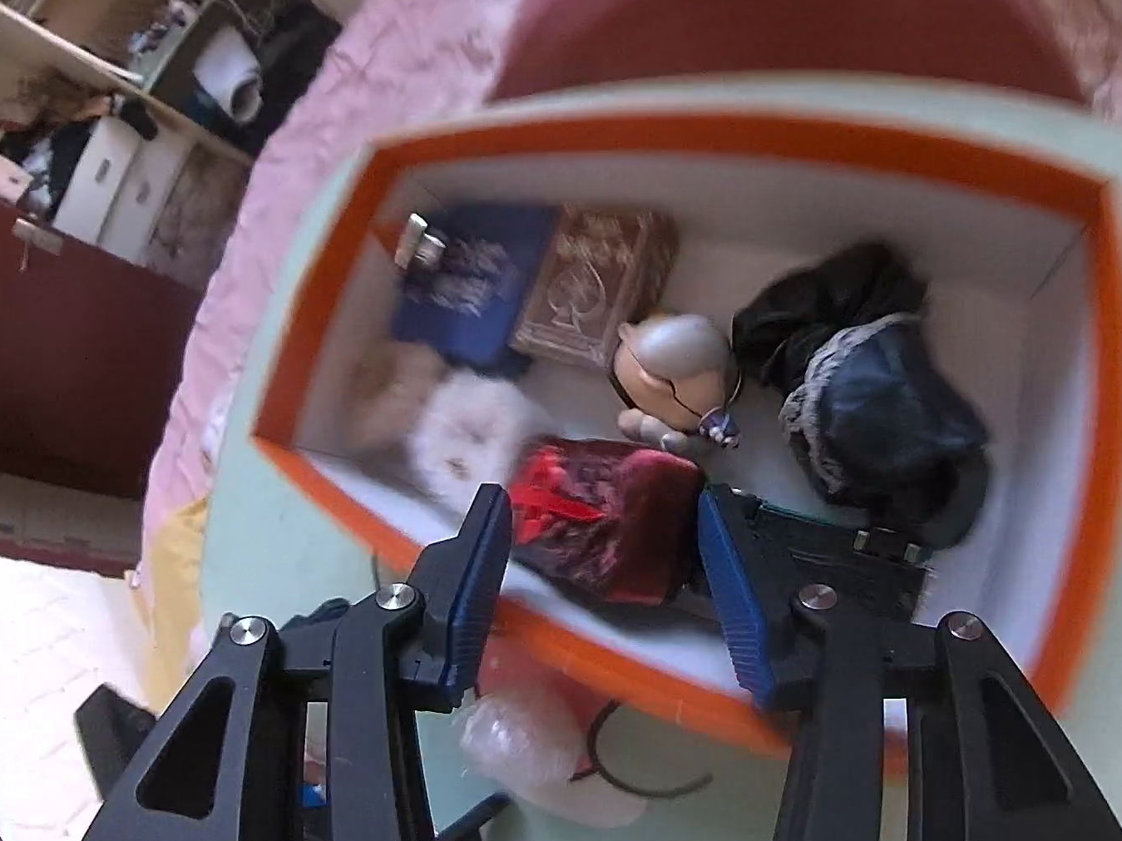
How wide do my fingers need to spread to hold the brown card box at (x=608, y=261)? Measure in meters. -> 0.042
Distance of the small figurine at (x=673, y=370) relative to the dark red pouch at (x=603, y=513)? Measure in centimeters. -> 4.8
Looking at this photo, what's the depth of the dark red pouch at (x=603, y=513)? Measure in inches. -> 4.3
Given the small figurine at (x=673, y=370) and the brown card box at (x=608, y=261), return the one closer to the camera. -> small figurine
